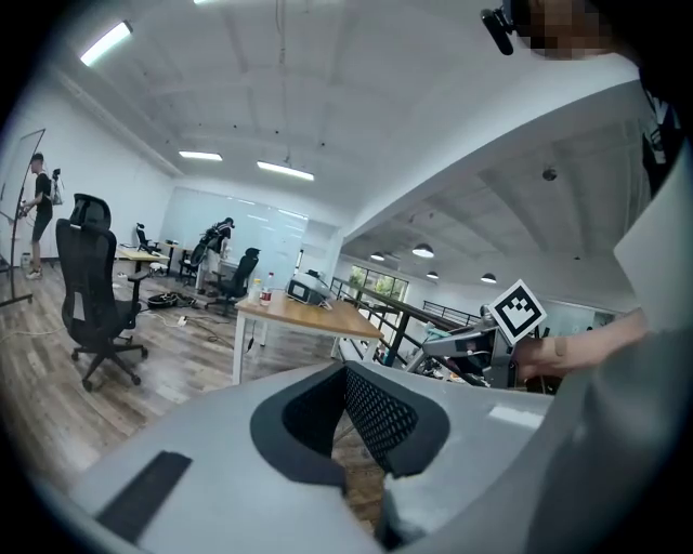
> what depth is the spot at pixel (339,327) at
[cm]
107.2cm.
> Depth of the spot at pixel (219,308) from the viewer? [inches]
94.6in.
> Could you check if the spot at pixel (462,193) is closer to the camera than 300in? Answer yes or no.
Yes.
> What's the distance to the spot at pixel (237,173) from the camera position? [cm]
369.0cm.
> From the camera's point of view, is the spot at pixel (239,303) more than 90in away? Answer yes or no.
No.
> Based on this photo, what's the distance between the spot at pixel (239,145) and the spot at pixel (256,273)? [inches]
137.9in.
